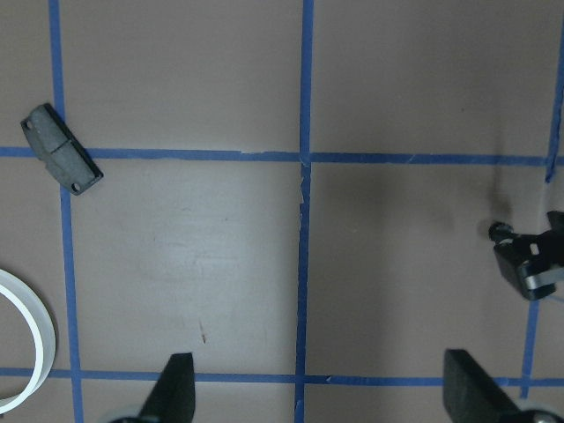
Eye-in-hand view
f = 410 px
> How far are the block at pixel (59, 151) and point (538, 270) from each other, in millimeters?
430 mm
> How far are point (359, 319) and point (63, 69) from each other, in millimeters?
386 mm
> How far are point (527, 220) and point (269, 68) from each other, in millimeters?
299 mm
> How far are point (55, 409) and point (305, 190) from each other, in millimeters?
365 mm
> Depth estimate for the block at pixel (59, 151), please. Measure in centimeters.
39.3 cm
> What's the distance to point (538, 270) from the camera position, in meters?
0.309 m
